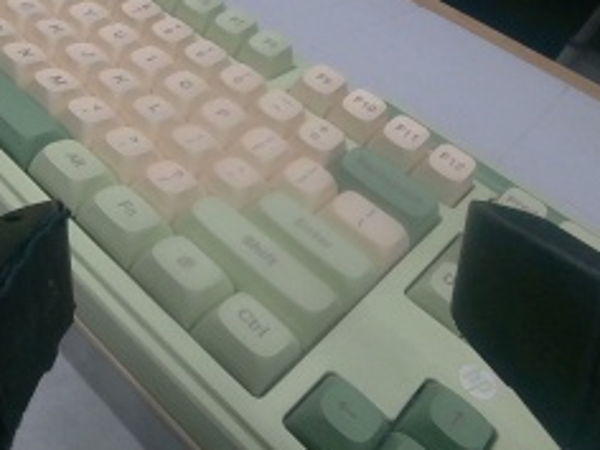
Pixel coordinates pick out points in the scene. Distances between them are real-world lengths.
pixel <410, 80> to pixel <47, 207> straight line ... 28.0 cm
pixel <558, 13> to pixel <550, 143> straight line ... 135.8 cm
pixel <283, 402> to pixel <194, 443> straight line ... 2.4 cm
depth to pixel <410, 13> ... 41.5 cm
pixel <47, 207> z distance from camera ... 8.6 cm
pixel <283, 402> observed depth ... 13.1 cm
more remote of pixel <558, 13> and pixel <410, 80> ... Pixel <558, 13>
